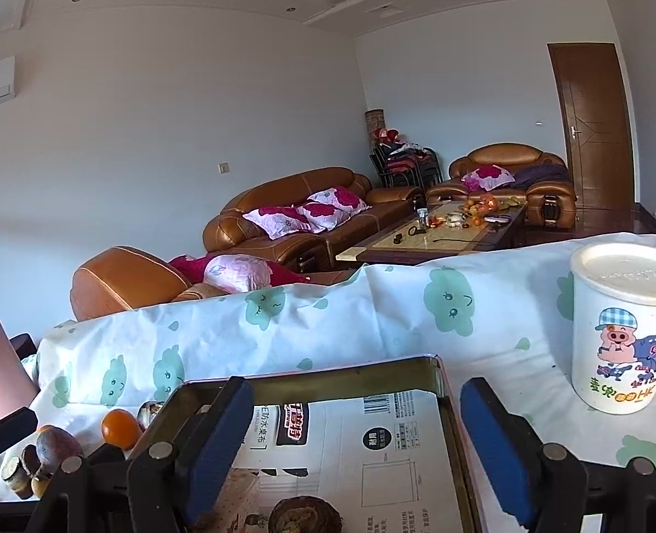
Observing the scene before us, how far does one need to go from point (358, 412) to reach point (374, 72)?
4936mm

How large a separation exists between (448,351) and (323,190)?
10.084ft

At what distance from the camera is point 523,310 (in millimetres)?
254

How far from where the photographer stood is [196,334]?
325 millimetres

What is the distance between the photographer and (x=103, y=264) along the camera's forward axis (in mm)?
1213

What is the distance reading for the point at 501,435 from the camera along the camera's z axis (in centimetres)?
7.2

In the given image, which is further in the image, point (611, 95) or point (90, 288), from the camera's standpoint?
point (611, 95)

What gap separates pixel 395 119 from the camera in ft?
14.075

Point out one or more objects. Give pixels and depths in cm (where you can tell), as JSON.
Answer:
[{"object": "lidded mug", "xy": [629, 330], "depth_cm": 12.9}, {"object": "dark brown fruit", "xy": [303, 528], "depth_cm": 12.5}, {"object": "tin tray", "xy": [469, 492]}]

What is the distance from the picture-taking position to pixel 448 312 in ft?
0.910

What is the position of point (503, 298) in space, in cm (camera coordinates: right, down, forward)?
(15.3, 2.6, 26.5)

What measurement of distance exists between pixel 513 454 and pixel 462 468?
0.116m

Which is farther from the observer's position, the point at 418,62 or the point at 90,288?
the point at 418,62

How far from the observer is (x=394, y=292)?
299 millimetres

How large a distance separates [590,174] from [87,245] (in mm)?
5040

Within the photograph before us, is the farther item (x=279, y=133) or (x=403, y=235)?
(x=279, y=133)

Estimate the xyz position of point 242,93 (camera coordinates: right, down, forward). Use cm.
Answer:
(-85.7, -169.7, 293.9)

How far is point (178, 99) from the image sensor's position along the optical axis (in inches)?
96.05
